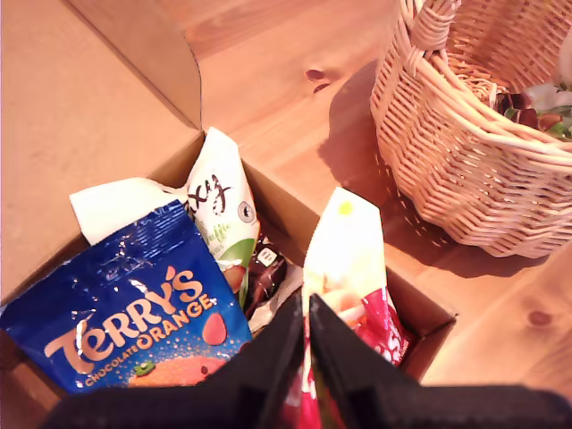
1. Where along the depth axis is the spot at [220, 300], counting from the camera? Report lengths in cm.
Around 23.5 centimeters.
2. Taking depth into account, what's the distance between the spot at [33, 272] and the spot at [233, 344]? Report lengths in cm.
Around 11.7 centimeters.
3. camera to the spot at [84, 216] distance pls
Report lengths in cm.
Around 22.9 centimeters.
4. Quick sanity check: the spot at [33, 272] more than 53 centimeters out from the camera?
No.
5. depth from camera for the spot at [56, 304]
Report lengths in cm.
Around 21.0 centimeters.
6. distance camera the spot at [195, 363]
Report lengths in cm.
Around 22.7 centimeters.
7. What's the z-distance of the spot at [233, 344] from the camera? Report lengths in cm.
Around 23.3 centimeters.
